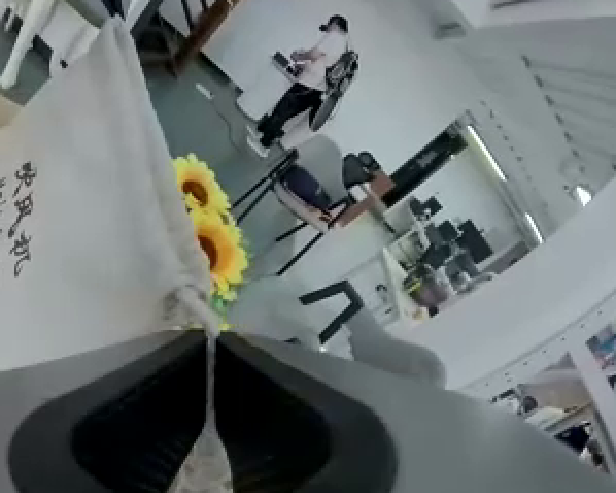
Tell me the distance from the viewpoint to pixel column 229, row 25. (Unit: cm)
About 315.3 cm
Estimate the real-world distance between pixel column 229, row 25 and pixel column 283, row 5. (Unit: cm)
About 71.5 cm
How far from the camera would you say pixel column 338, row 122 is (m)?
About 3.885 m
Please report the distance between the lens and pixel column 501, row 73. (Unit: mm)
About 3022 mm
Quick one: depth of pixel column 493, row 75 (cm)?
About 327.9 cm
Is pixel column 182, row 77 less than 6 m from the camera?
Yes
